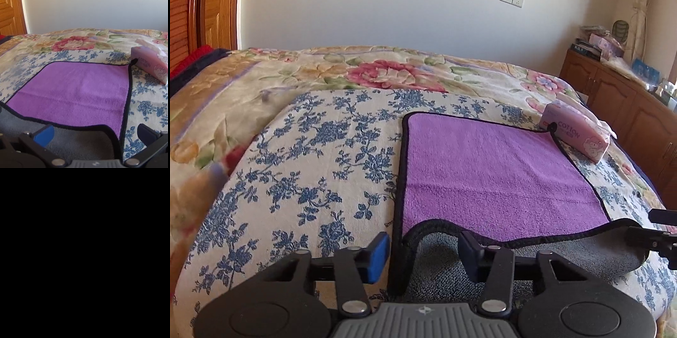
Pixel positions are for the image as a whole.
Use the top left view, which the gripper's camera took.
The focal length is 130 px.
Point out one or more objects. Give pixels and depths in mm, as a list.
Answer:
- pink tissue pack (158, 65): 283 mm
- wooden door (6, 9): 1308 mm

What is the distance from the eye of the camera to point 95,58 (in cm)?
44.9

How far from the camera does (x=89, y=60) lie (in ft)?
1.452

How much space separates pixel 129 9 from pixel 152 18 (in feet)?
1.000

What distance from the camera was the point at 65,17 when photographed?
5.215ft

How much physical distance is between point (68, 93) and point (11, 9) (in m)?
1.890

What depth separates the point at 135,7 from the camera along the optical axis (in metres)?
1.244

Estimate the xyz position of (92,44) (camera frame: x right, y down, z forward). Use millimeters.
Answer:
(40, -206, 643)

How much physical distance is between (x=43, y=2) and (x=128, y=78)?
72.04 inches

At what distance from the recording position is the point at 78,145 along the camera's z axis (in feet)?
0.538

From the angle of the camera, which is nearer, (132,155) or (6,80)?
(132,155)

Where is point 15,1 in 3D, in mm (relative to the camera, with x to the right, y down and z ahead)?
(-1061, -1262, 1399)

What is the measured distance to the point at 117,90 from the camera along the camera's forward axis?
0.280 metres

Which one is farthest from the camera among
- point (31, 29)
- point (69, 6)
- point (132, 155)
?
point (31, 29)

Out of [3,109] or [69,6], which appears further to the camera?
[69,6]

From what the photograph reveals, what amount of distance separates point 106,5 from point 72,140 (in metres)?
1.608

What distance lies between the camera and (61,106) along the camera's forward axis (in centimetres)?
25.7

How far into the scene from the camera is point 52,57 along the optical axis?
1.660 ft
